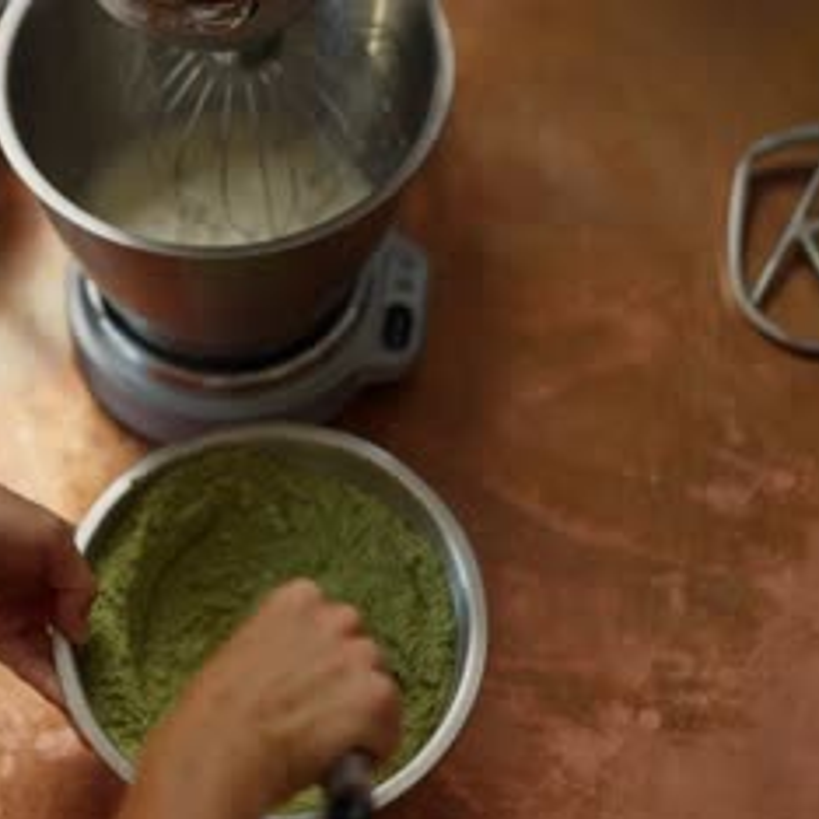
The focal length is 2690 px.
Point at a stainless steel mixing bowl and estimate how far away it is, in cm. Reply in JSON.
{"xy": [355, 474], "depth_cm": 162.0}
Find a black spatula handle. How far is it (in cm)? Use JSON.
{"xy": [348, 803], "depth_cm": 133.3}
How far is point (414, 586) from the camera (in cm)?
158.0
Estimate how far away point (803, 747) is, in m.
1.565
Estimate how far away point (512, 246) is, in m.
1.776
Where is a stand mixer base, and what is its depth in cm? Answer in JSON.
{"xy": [257, 390], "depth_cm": 168.0}
